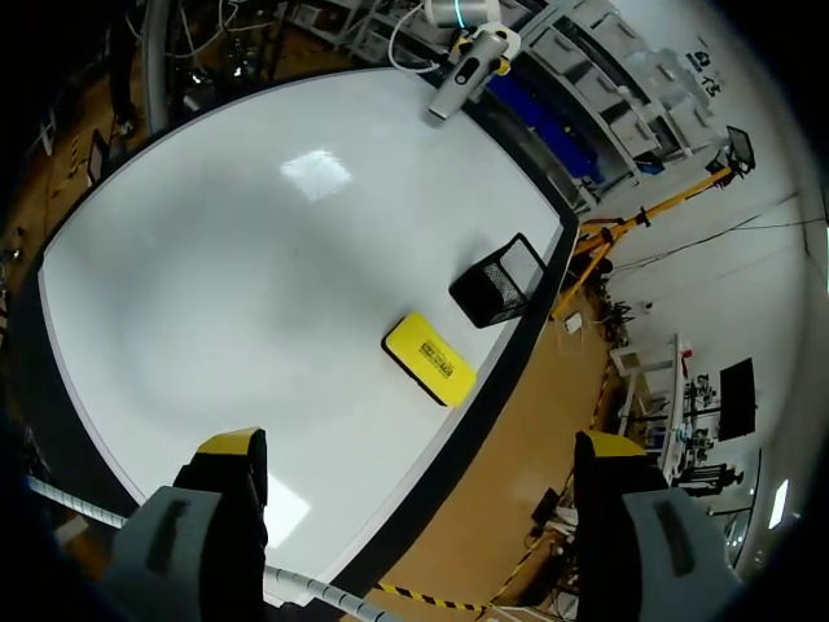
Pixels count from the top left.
How far do you reckon the eraser at (430, 358) is from the holder at (498, 281) (centimeters)? Just the number.
Answer: 11.1
How wide is the eraser from the gripper's point of view (centimeters)? Just the number.
Answer: 5.2
